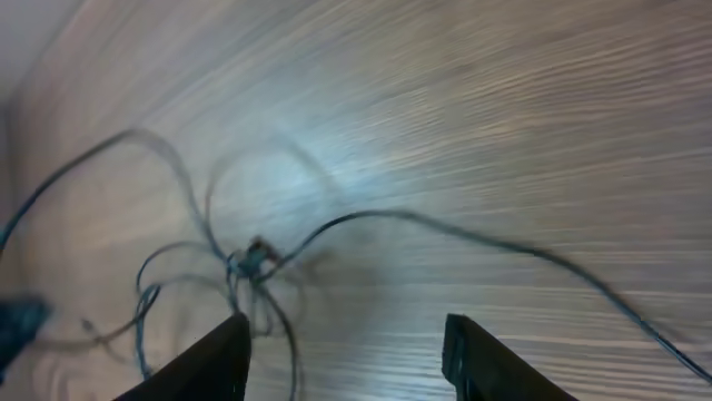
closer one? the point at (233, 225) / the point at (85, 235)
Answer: point at (233, 225)
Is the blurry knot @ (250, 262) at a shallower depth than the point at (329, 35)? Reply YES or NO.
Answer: NO
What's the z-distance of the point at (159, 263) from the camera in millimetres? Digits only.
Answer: 448
